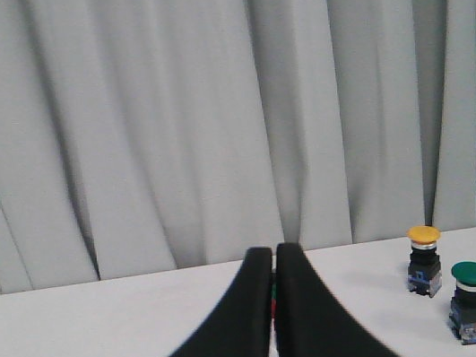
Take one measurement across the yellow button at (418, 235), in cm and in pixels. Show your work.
True size ≈ 3.6 cm
Edges: (407, 235), (439, 235)
Apparent size = 439 - 407 = 32 px
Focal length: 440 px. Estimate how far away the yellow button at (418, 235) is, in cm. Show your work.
Depth = focal length · true size / apparent size = 440 · 3.6 / 32 = 49.5 cm
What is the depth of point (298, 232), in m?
0.684
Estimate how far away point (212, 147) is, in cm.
61.2
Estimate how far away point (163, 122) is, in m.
0.615
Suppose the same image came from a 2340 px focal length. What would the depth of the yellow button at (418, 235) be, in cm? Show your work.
Depth = focal length · true size / apparent size = 2340 · 3.6 / 32 = 263.2 cm
